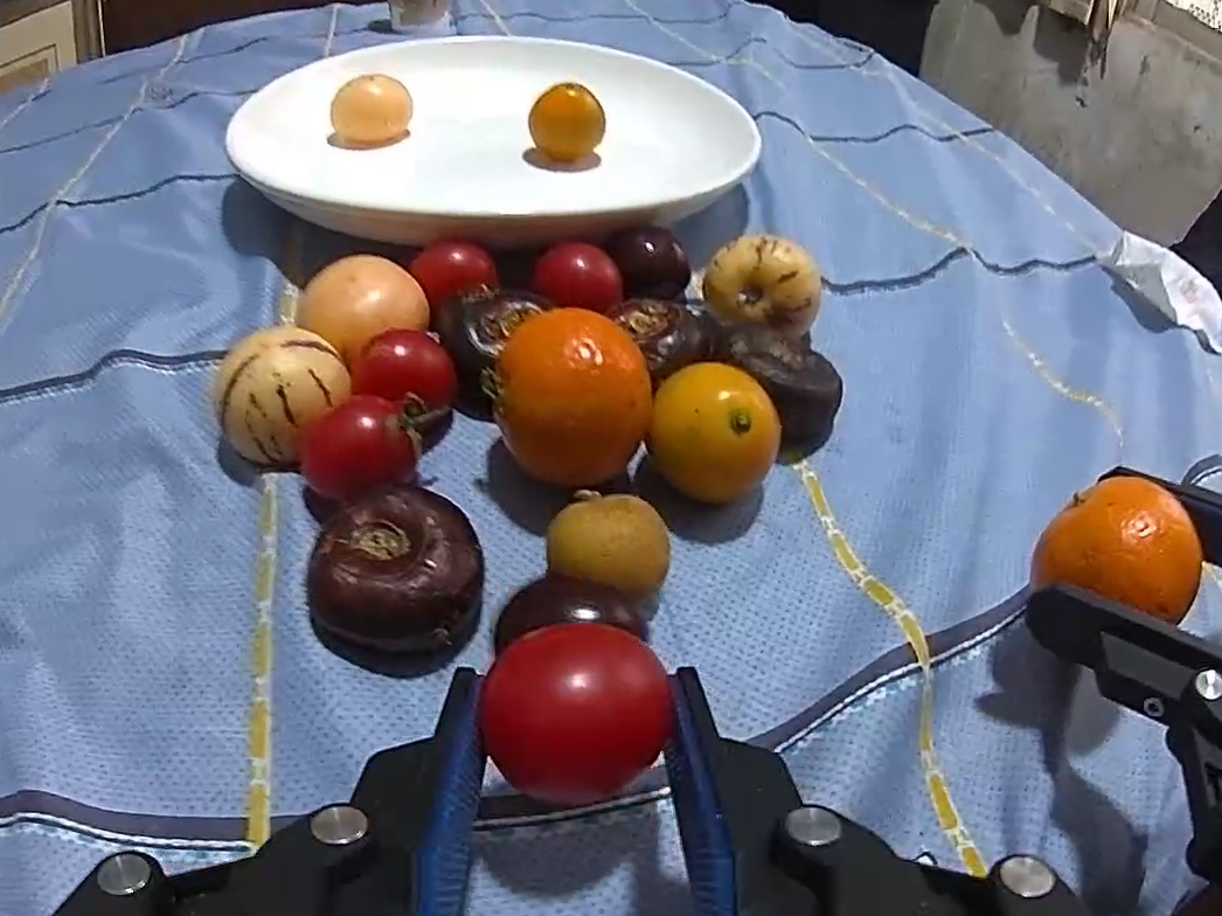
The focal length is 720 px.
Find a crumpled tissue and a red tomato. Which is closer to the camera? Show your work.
Crumpled tissue: at (1160, 289), depth ~ 28.2 cm
Red tomato: at (574, 712), depth ~ 10.6 cm
Comparison: 10.6 < 28.2
Answer: red tomato
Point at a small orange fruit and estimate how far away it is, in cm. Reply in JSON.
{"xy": [567, 122], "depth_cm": 29.5}
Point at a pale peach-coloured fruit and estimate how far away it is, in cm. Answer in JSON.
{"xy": [369, 108], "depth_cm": 30.5}
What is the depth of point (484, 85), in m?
0.38
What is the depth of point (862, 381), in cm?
24.0
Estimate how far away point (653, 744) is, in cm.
11.0
